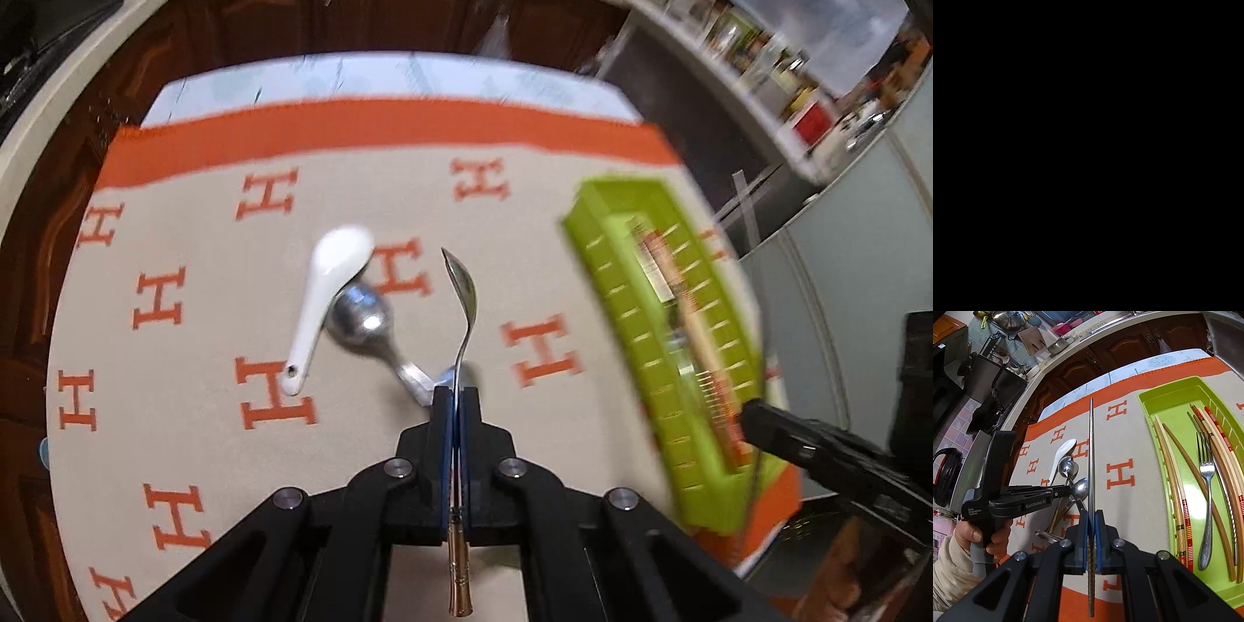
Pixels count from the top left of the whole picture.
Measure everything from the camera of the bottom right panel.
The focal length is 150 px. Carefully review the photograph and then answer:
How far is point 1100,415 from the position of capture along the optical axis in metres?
0.317

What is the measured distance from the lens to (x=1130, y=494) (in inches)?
7.64

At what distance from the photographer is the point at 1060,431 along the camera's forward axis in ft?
1.281

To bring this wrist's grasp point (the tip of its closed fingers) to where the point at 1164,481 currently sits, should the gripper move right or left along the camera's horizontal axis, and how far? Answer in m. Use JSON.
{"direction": "right", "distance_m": 0.071}

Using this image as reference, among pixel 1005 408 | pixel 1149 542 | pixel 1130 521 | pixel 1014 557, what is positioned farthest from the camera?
pixel 1005 408

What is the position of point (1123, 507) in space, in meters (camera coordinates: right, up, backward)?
(0.048, -0.056, -0.191)

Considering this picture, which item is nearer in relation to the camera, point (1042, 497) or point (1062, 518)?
point (1042, 497)

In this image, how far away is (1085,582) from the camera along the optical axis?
0.162 m

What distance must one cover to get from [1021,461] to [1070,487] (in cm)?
28.9

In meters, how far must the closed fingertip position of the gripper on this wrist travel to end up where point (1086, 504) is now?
0.106

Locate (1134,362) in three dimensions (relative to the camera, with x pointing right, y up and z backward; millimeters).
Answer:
(268, 637, -686)

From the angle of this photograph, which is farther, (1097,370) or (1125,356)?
(1097,370)

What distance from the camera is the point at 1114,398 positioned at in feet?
1.052

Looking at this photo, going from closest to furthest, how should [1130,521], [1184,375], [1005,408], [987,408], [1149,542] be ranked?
[1149,542] < [1130,521] < [1184,375] < [987,408] < [1005,408]

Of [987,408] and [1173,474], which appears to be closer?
[1173,474]

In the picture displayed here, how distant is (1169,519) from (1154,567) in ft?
0.215

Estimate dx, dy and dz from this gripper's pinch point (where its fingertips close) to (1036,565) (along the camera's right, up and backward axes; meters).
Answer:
(-0.031, -0.008, 0.065)

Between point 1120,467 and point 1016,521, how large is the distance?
298 millimetres

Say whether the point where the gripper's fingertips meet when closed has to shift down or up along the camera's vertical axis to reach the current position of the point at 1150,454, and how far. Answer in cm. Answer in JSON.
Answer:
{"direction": "up", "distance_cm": 6.3}

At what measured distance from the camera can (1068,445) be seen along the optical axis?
31.4 centimetres

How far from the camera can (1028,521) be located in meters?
0.302

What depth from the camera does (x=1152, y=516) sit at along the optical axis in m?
0.161

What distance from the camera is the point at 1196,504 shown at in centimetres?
13.3

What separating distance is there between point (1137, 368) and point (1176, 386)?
22.9cm

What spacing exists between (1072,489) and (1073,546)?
177 millimetres

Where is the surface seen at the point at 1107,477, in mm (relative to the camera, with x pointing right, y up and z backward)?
(29, -18, -231)

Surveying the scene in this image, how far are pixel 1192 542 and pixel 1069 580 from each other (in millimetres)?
185
